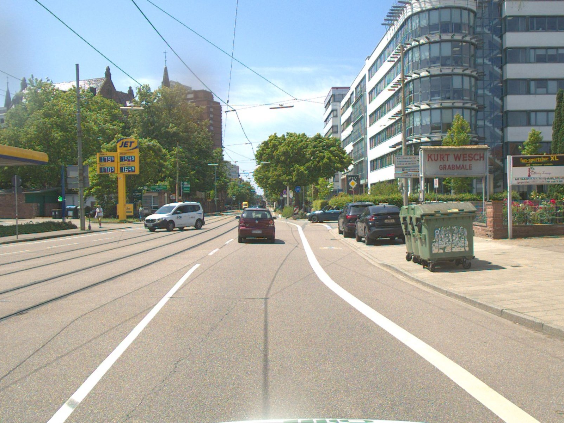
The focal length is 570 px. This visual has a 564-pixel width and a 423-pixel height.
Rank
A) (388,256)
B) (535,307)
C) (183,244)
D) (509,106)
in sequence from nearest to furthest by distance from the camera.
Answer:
(535,307), (388,256), (183,244), (509,106)

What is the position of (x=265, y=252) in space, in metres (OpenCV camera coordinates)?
(-0.56, 1.33, 19.36)

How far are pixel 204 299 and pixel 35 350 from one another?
3.65 meters

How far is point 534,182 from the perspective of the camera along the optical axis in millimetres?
20334

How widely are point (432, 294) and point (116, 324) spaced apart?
17.7 feet

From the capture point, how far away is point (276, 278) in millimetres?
12496

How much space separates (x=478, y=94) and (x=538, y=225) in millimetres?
42106

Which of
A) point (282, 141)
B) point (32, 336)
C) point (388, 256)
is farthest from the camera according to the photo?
point (282, 141)

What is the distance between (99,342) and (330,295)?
4.54 m

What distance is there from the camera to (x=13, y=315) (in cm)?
872

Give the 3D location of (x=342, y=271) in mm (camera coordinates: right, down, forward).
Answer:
(1482, 1392, 13813)

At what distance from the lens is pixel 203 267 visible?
14.8 meters

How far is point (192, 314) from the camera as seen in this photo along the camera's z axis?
8.32m

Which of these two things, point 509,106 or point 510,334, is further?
point 509,106

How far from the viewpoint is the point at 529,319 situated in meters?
7.56

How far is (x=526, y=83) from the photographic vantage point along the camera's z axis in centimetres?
5813

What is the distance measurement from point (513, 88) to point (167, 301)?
196 ft

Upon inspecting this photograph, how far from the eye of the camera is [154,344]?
21.5 ft

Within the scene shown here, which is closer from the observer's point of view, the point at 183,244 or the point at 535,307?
the point at 535,307

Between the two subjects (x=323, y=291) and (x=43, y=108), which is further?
(x=43, y=108)

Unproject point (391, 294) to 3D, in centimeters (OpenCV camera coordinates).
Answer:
(196, 141, 1016)

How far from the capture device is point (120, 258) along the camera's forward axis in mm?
17843

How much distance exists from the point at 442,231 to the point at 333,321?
5.68m
